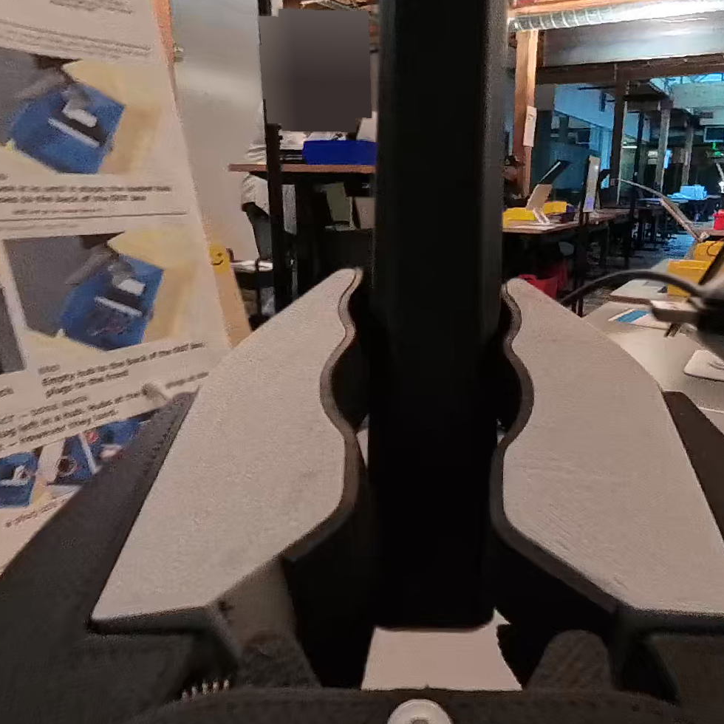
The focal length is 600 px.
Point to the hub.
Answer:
(446,75)

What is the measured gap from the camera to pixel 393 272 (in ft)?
0.35

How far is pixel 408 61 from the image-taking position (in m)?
0.10

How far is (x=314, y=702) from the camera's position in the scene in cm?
5.5

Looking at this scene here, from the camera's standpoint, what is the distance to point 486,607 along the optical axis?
109 mm

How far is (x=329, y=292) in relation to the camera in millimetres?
119

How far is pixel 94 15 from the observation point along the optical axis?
0.43 m

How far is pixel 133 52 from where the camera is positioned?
44.8 centimetres
